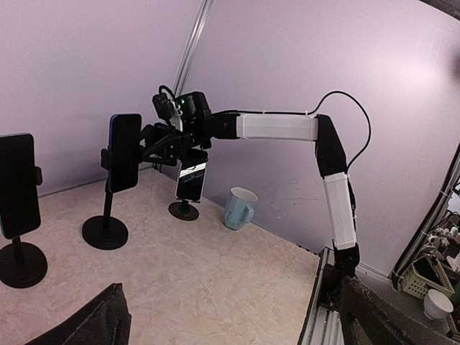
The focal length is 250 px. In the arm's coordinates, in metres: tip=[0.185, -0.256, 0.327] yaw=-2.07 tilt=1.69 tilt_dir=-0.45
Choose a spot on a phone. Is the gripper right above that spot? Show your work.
Phone: pixel (19, 211)
Where the gripper would land: below the image
Gap right in the image ≈ -0.269 m
Gap up in the image ≈ 0.168 m
Image right, in the arm's axes = (cos(yaw), sin(yaw)) = (cos(-2.07), sin(-2.07)) = (-0.479, -0.878)
Image up, in the arm's axes = (-sin(yaw), cos(yaw)) = (0.878, -0.479)
Move = gap right × image right + gap up × image up = -0.269 × (-0.479, -0.878) + 0.168 × (0.878, -0.479) = (0.276, 0.156) m
Goal = tip + move = (0.185, -0.256) + (0.276, 0.156) = (0.461, -0.100) m
Length of the move = √(0.276² + 0.156²) = 0.317 m
Lined up (within 0.02 m)? 0.317 ≥ 0.02, so no
